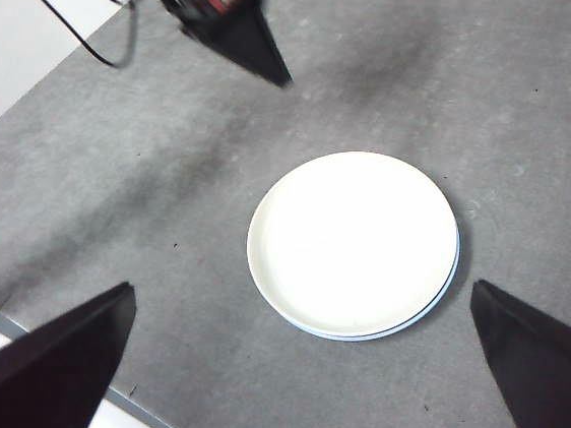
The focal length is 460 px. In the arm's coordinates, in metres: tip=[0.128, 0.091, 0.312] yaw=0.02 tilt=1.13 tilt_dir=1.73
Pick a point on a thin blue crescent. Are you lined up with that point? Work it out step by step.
Thin blue crescent: at (411, 322)
Going straight down, the gripper lands: below the picture
Gap right in the picture: about 0.018 m
Gap up in the picture: about 0.114 m
Picture right, in the arm's axes = (cos(yaw), sin(yaw)) = (cos(0.02), sin(0.02)) = (1.000, 0.020)
Picture up, in the arm's axes = (-sin(yaw), cos(yaw)) = (-0.020, 1.000)
Move = gap right * picture right + gap up * picture up = 0.018 * (1.000, 0.020) + 0.114 * (-0.020, 1.000) = (0.016, 0.114) m
New position = tip + move = (0.128, 0.091) + (0.016, 0.114) = (0.144, 0.205) m
Length of the move = sqrt(0.016^2 + 0.114^2) = 0.115 m
Lined up (within 0.02 m)? 0.115 >= 0.02, so no
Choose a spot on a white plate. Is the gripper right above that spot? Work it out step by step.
White plate: at (354, 244)
Going straight down, the gripper lands: below the picture
Gap right in the picture: about -0.026 m
Gap up in the picture: about 0.209 m
Picture right, in the arm's axes = (cos(yaw), sin(yaw)) = (cos(0.02), sin(0.02)) = (1.000, 0.020)
Picture up, in the arm's axes = (-sin(yaw), cos(yaw)) = (-0.020, 1.000)
Move = gap right * picture right + gap up * picture up = -0.026 * (1.000, 0.020) + 0.209 * (-0.020, 1.000) = (-0.030, 0.208) m
New position = tip + move = (0.128, 0.091) + (-0.030, 0.208) = (0.098, 0.299) m
Length of the move = sqrt((-0.030)^2 + 0.208^2) = 0.210 m
Lined up (within 0.02 m)? 0.210 >= 0.02, so no
